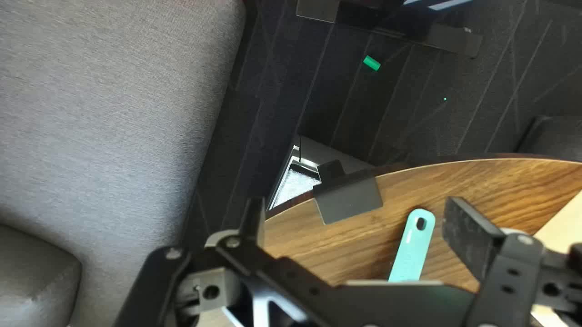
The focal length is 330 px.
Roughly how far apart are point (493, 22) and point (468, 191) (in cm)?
96.0

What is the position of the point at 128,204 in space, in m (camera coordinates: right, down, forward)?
(-0.345, 0.081, 0.698)

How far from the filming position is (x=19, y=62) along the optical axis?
626 millimetres

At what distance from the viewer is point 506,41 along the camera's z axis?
100.2cm

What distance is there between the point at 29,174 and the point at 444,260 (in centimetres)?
78.2

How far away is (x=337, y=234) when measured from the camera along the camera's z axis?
11.15 inches

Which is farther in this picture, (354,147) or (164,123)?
(354,147)

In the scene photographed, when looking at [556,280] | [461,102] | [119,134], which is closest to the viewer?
[556,280]

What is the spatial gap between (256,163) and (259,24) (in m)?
0.42

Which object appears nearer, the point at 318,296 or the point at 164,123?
the point at 318,296

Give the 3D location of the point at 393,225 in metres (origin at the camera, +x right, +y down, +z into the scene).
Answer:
(0.084, 0.050, 0.279)

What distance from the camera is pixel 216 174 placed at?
1.10 m

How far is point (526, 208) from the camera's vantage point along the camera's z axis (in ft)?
0.89

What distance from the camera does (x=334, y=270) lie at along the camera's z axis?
29.3 cm

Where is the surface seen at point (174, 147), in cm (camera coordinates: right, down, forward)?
(-24.1, -3.7, 67.8)

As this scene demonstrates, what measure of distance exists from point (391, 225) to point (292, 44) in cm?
82.5

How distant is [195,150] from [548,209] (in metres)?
0.60

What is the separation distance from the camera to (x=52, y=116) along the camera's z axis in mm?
649

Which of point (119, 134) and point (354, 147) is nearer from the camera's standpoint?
point (119, 134)

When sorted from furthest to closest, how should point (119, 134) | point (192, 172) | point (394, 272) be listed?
point (192, 172) → point (119, 134) → point (394, 272)

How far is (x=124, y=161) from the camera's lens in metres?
0.67

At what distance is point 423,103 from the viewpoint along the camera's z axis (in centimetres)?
102.4

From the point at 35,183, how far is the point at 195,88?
1.284ft
